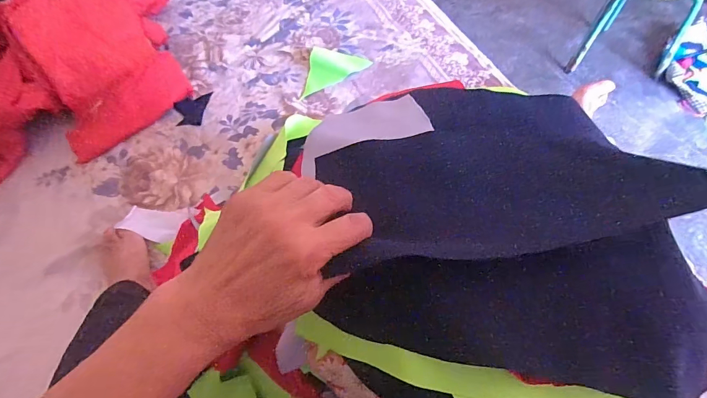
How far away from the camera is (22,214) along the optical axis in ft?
2.279

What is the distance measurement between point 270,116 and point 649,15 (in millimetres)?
1961

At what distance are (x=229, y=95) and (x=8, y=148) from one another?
1.483ft

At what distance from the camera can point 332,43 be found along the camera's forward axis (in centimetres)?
94.1

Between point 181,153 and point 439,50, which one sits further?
point 439,50

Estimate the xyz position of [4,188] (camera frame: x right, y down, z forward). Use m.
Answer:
(-0.690, -0.021, 0.736)

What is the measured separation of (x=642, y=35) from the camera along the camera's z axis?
1.788m

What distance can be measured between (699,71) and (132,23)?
2.157 meters

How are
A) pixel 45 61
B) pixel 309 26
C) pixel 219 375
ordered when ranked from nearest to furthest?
1. pixel 219 375
2. pixel 45 61
3. pixel 309 26

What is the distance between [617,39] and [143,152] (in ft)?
7.008

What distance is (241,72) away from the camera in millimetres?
897

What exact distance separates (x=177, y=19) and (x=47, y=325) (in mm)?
794

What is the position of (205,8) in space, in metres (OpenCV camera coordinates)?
(-0.417, -0.534, 1.042)

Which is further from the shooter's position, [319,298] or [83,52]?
[83,52]

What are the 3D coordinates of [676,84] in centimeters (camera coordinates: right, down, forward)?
(137.4, -48.6, 159.2)

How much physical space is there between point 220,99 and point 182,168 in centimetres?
19.5

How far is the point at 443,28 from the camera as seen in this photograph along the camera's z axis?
37.72 inches

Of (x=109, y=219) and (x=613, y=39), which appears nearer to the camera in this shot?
(x=109, y=219)

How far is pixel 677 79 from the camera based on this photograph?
1593mm

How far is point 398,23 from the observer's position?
97.0 cm

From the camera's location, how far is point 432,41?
3.022 feet

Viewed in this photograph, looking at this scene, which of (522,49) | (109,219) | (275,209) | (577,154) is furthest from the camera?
(522,49)

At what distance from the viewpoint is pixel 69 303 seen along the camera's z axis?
65.8 cm
